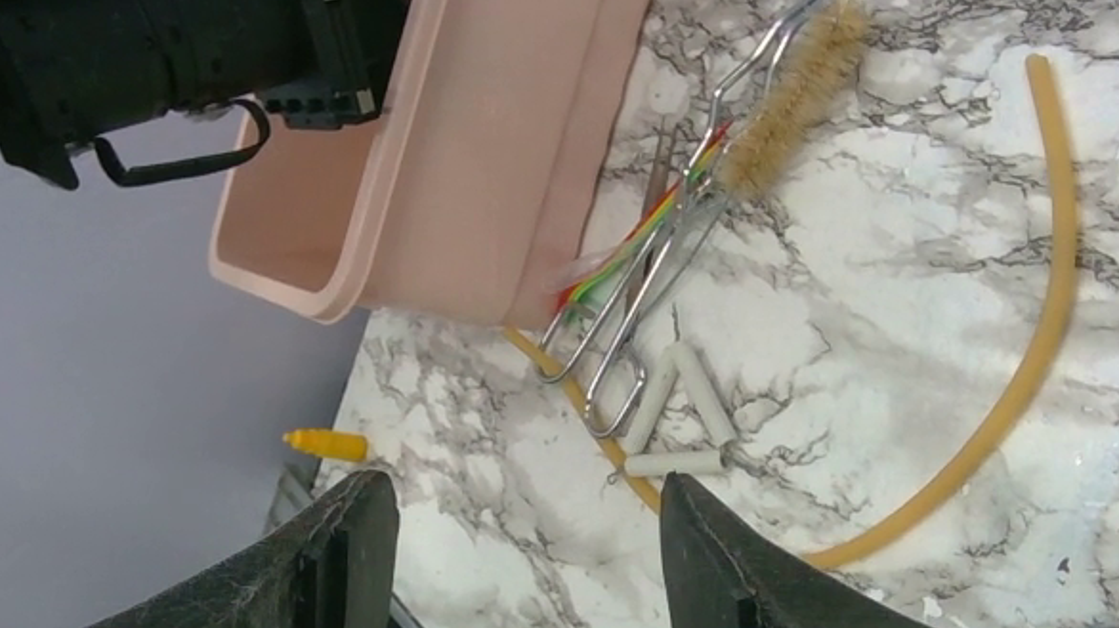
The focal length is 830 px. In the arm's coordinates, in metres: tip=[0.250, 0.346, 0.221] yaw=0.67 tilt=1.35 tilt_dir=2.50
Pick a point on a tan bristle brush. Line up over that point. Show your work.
Tan bristle brush: pixel (827, 48)
Going straight down, the gripper lands at: (999, 582)
Gap right in the picture ≈ -0.022 m
Gap up in the picture ≈ 0.230 m
Picture right, in the arm's axes = (cos(yaw), sin(yaw)) = (cos(0.67), sin(0.67)) = (0.784, 0.621)
Picture up, in the arm's axes = (-sin(yaw), cos(yaw)) = (-0.621, 0.784)
Move = gap right × picture right + gap up × picture up = -0.022 × (0.784, 0.621) + 0.230 × (-0.621, 0.784) = (-0.160, 0.167) m
New position = tip + move = (0.250, 0.346) + (-0.160, 0.167) = (0.090, 0.513) m
Length of the move = √((-0.160)² + 0.167²) = 0.231 m
Lined up to begin with (within 0.02 m)? 0.231 ≥ 0.02, so no
